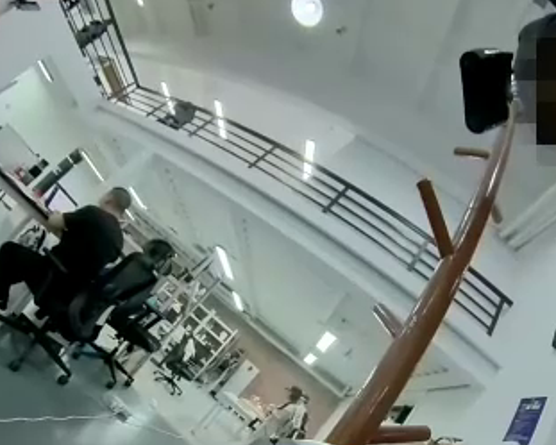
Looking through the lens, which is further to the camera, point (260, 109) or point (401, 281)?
point (260, 109)

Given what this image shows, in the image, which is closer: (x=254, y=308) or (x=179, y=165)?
(x=179, y=165)

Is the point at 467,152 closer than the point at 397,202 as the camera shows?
Yes

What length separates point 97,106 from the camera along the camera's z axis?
5.020 m

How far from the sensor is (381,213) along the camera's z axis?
3787mm

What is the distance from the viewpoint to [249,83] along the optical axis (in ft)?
19.517

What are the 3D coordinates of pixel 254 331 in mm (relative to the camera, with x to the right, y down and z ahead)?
(-540, 2480, 5819)

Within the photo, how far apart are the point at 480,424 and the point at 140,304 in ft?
11.590

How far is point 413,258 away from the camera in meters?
3.279

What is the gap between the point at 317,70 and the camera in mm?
4892

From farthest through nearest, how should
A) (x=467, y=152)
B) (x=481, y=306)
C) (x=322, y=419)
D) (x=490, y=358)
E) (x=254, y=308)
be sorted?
(x=254, y=308) → (x=322, y=419) → (x=481, y=306) → (x=490, y=358) → (x=467, y=152)

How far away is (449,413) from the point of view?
91.89 inches

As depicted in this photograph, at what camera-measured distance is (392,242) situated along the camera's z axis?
11.103 ft

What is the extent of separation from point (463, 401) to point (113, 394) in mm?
3749

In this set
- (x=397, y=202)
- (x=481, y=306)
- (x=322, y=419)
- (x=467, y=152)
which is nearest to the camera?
(x=467, y=152)

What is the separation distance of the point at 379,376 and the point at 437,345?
3.053 m

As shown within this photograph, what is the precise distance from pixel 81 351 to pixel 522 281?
533.4 centimetres

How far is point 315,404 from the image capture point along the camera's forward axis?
4783 millimetres

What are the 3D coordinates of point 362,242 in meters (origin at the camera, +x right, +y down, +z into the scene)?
(0.989, 0.204, 3.151)

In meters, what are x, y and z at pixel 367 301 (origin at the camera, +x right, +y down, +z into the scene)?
(1.066, 0.886, 3.001)

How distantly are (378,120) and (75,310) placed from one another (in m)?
4.915

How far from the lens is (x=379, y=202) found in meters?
3.768

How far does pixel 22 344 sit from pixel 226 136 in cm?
447.8
